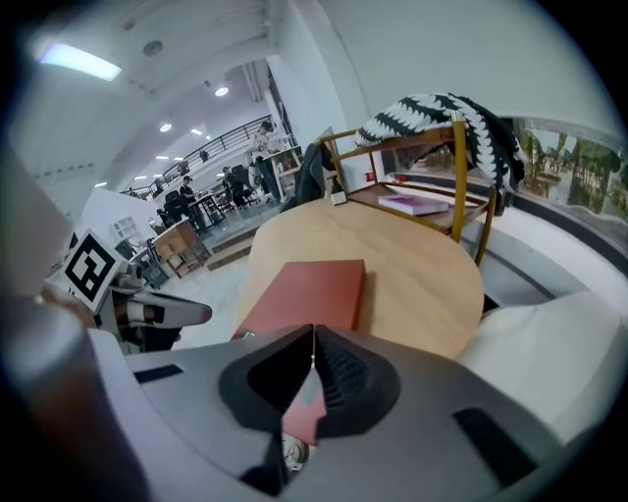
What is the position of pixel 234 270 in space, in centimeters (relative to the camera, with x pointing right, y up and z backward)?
(-91.5, -20.3, -152.8)

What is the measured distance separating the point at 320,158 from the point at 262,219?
56.79 inches

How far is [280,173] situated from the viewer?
7.030 ft

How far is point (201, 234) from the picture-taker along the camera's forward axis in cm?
295.9

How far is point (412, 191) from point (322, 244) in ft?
1.821

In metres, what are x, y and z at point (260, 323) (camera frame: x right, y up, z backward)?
(-0.082, -0.106, -0.201)

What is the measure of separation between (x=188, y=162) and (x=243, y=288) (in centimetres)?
660.4

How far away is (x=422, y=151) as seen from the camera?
0.485 metres

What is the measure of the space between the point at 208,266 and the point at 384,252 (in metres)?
2.100

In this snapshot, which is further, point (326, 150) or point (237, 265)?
point (237, 265)

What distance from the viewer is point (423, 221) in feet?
1.109

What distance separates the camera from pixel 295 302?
21.6 cm

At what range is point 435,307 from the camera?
0.166 m

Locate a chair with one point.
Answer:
(460,185)

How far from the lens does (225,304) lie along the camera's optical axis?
42.79 inches

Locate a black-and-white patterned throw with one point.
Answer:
(442, 116)

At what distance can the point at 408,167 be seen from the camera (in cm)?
59.3

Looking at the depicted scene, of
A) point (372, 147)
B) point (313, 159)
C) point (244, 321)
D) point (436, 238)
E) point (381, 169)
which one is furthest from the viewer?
point (381, 169)

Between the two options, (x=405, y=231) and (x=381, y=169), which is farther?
(x=381, y=169)
